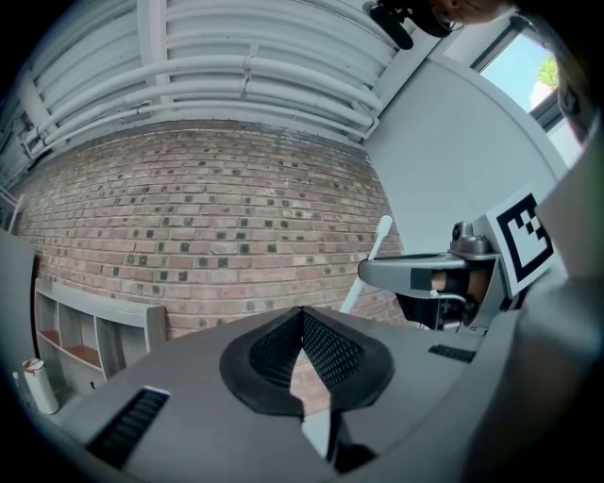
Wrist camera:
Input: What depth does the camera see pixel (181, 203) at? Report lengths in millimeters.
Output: ~522mm
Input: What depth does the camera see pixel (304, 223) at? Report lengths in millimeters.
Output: ~703mm
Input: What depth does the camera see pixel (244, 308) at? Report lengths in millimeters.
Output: ~491mm
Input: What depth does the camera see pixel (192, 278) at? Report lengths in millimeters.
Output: ~456mm
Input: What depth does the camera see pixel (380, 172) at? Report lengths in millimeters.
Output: ~1099mm
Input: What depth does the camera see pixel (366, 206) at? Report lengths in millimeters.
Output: ~919mm
